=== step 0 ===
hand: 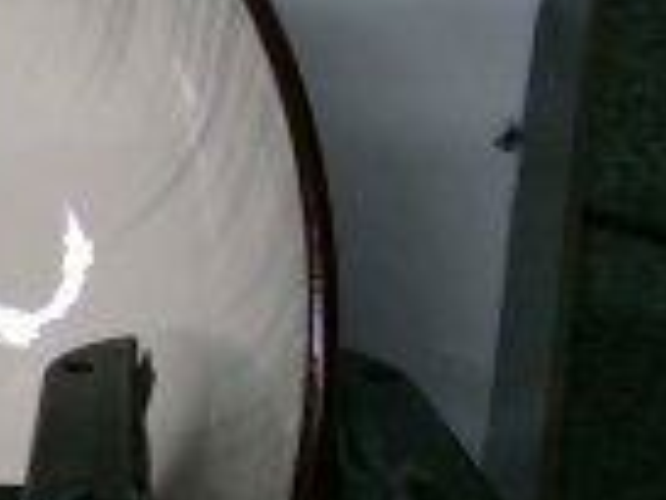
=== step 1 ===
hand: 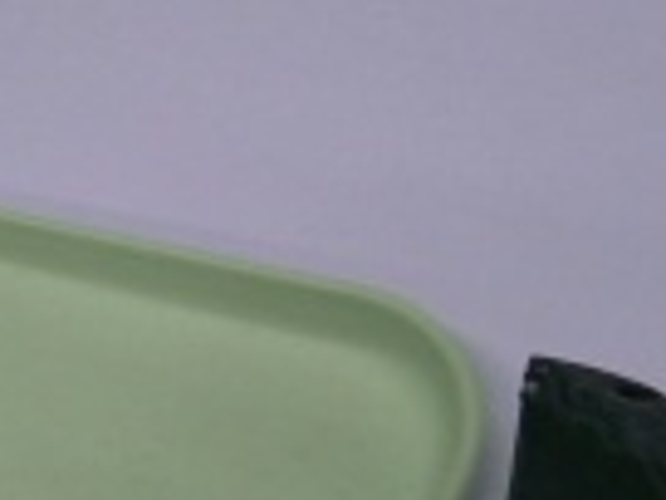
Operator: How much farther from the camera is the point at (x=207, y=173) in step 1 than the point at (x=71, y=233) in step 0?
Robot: 0.148 meters
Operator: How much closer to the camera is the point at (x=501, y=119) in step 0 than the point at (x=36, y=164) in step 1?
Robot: 0.154 meters
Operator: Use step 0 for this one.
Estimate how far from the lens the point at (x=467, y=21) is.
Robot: 0.133 meters
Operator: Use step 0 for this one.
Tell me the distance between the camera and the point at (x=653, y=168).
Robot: 0.779 meters
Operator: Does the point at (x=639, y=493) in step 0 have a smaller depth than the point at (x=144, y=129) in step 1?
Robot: no
